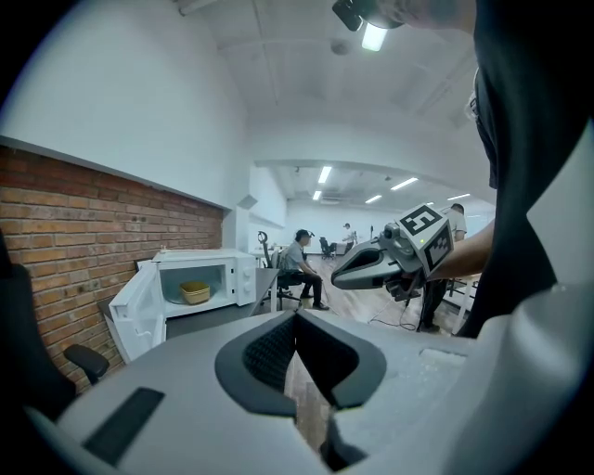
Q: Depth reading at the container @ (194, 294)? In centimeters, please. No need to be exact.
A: Looks like 50 cm.
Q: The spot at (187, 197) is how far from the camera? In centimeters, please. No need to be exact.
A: Its depth is about 104 cm.
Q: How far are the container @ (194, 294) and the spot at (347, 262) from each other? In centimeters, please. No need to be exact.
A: My estimate is 62 cm.
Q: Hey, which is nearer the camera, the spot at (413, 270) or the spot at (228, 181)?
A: The spot at (413, 270) is closer.
